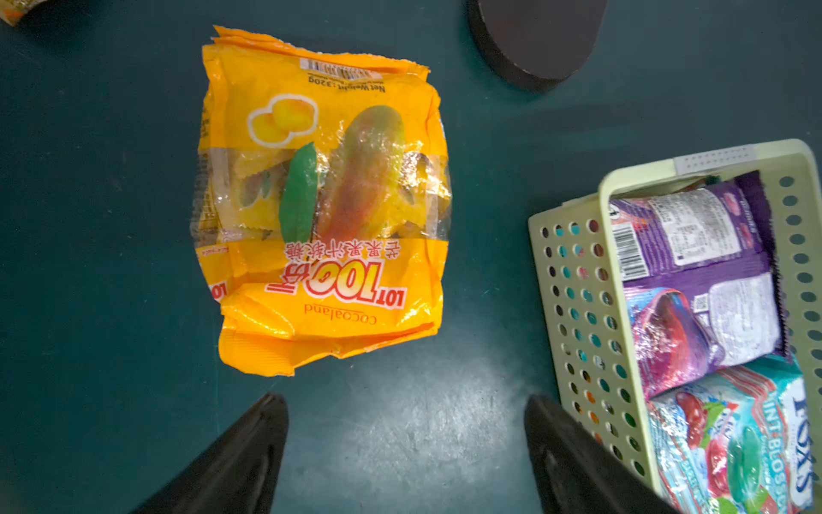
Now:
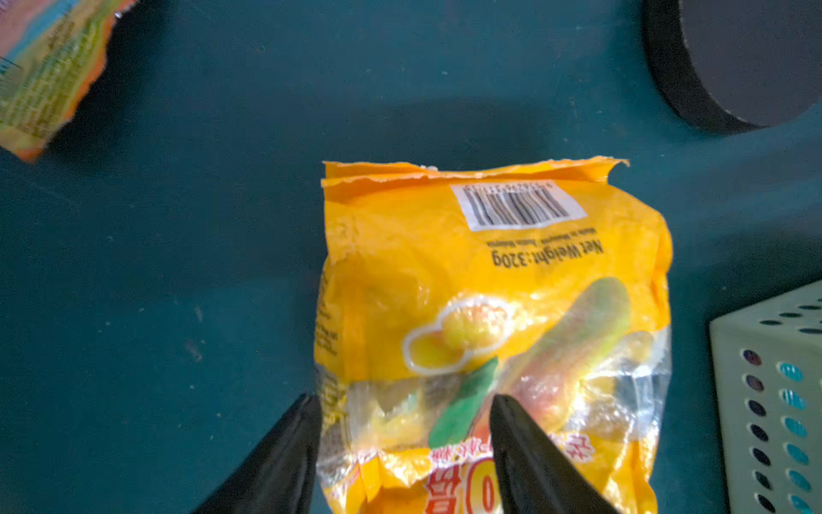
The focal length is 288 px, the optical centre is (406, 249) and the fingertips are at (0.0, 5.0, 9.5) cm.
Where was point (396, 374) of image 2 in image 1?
[244, 144]
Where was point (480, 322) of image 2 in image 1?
[297, 110]
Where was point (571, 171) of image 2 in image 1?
[389, 69]
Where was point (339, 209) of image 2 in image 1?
[219, 46]
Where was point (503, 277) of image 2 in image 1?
[313, 88]
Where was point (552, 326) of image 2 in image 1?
[348, 126]
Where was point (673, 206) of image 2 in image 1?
[496, 133]
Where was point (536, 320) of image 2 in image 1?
[337, 120]
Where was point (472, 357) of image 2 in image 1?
[295, 138]
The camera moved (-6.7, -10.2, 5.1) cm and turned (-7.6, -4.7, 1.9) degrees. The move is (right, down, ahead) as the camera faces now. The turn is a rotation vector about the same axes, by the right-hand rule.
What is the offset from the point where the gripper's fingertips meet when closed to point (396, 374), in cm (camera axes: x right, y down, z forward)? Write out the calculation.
In image 1: (244, 144)
Lens distortion: small
With the camera's turn undone = (244, 144) rotated by (7.6, 4.7, -1.9) degrees = (262, 109)
Shift in y = 109 - 374 = -265 px
Pixels from centre = 109 - 249 = -140 px
Depth = (focal length * move down - pixels from centre * move ahead) / shift = (288 * (-10.2) - (-140) * 5.1) / (-265) = (-2937.6 - (-714)) / (-265) = -2223.6 / (-265) = 8.4 cm
Right of the camera ≈ -0.3 cm
Down from the camera ≈ 3.5 cm
Offset = (right, down, depth) - fingertips = (-0.3, 3.5, 8.4) - (0.0, 5.0, 9.5) = (-0.3, -1.5, -1.1) cm
Would the fingertips close on that exact spot? no
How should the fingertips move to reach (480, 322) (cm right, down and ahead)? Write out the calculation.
In image 1: (297, 110)
Lens distortion: small
With the camera's turn undone = (297, 110) rotated by (7.6, 4.7, -1.9) degrees = (311, 68)
Shift in y = 68 - 322 = -254 px
Pixels from centre = 68 - 249 = -181 px
Depth = (focal length * move down - pixels from centre * move ahead) / shift = (288 * (-10.2) - (-181) * 5.1) / (-254) = (-2937.6 - (-923.1)) / (-254) = -2014.5 / (-254) = 7.9 cm
Right of the camera = (x - centre x) * depth / focal length = (480 - 406) * 7.9 / 288 = 2.0 cm
Down from the camera = (y - centre y) * depth / focal length = (322 - 249) * 7.9 / 288 = 2.0 cm
Offset = (right, down, depth) - fingertips = (2.0, 2.0, 7.9) - (0.0, 5.0, 9.5) = (2.0, -3.0, -1.6) cm
Would the fingertips close on that exact spot? no
